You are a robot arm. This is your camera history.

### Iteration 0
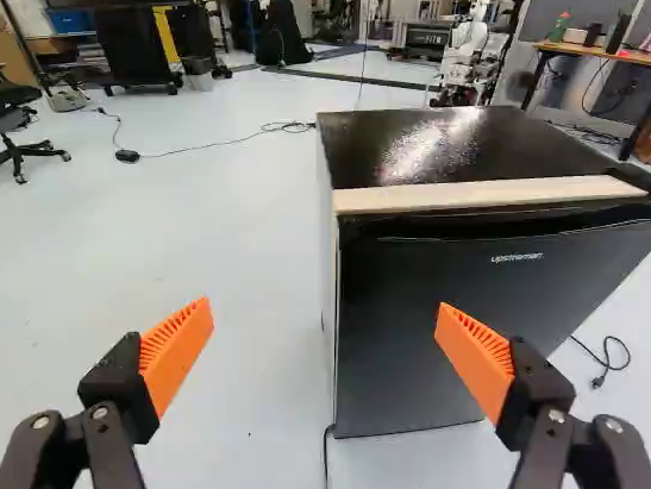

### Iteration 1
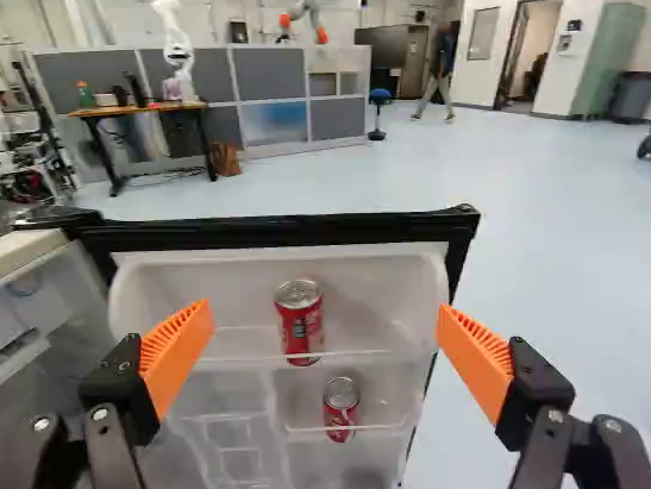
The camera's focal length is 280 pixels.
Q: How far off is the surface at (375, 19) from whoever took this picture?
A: I'd estimate 24.6 ft.
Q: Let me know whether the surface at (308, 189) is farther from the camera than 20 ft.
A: No
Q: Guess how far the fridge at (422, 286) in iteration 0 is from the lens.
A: Somewhere near 1.3 ft.
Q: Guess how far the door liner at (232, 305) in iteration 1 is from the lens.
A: 1.2 ft from the camera.
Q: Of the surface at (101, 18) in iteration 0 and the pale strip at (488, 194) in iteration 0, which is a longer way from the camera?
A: The surface at (101, 18) in iteration 0 is further.
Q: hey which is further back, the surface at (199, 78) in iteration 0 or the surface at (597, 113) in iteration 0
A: The more distant is the surface at (199, 78) in iteration 0.
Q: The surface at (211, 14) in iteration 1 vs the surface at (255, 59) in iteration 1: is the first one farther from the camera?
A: Yes
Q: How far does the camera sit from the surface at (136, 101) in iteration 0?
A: Around 11.7 ft.
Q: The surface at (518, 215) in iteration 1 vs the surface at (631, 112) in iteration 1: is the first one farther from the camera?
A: No
